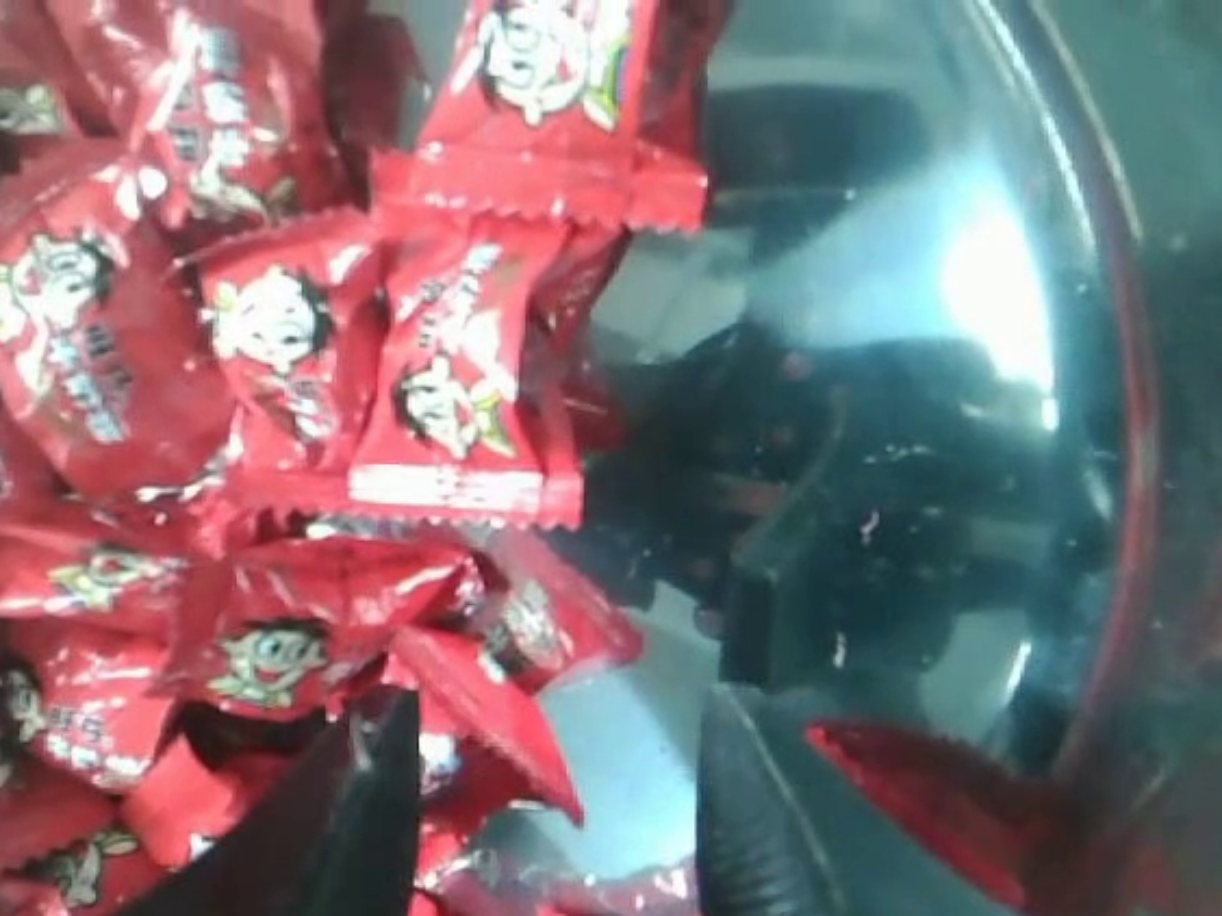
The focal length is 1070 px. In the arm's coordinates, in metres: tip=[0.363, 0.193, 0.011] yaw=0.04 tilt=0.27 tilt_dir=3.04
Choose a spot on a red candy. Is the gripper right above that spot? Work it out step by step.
Red candy: pixel (487, 730)
Spot straight below the gripper: (605, 677)
Offset right in the image: about -0.011 m
Offset up in the image: about -0.002 m
Image right, in the arm's axes = (cos(yaw), sin(yaw)) = (cos(0.04), sin(0.04)) = (0.999, 0.040)
Image up, in the arm's axes = (-sin(yaw), cos(yaw)) = (-0.040, 0.999)
Move = offset right * image right + offset up * image up = -0.011 * (0.999, 0.040) + (-0.002) * (-0.040, 0.999) = (-0.011, -0.002) m
Goal = tip + move = (0.363, 0.193) + (-0.011, -0.002) = (0.352, 0.191) m
Length of the move = sqrt((-0.011)^2 + (-0.002)^2) = 0.011 m
Lined up (within 0.02 m)? 0.011 < 0.02, so yes
